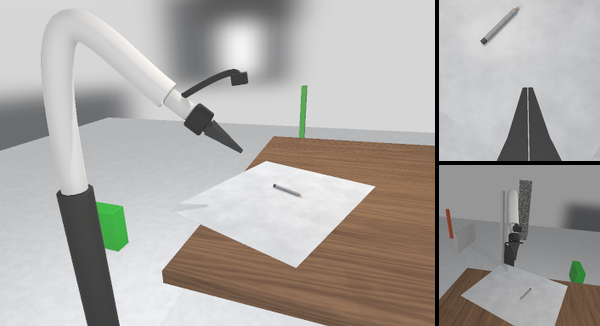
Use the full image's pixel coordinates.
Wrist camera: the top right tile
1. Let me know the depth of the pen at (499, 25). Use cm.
27.3 centimeters
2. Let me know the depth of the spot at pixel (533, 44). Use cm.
27.8 centimeters
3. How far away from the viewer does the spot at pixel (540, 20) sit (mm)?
280 millimeters
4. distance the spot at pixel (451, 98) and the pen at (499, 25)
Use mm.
146 millimeters
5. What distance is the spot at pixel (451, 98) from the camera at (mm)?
277 millimeters
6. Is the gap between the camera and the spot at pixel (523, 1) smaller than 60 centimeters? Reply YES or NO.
YES
